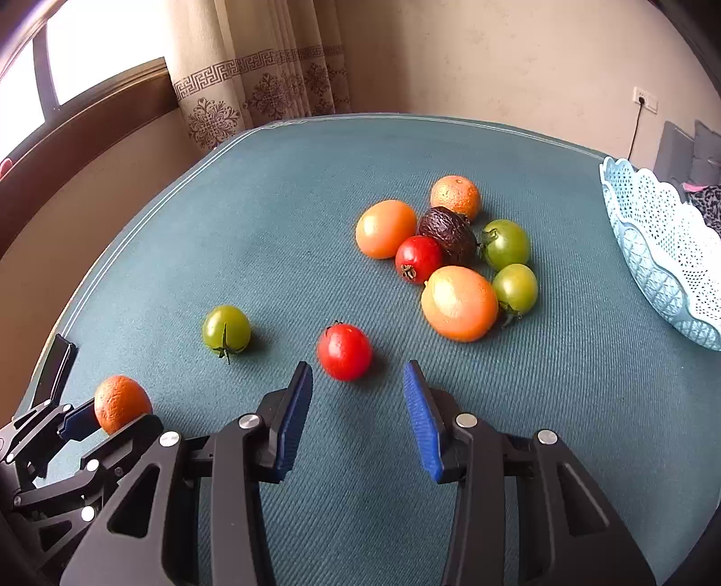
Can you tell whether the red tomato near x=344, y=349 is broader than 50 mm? no
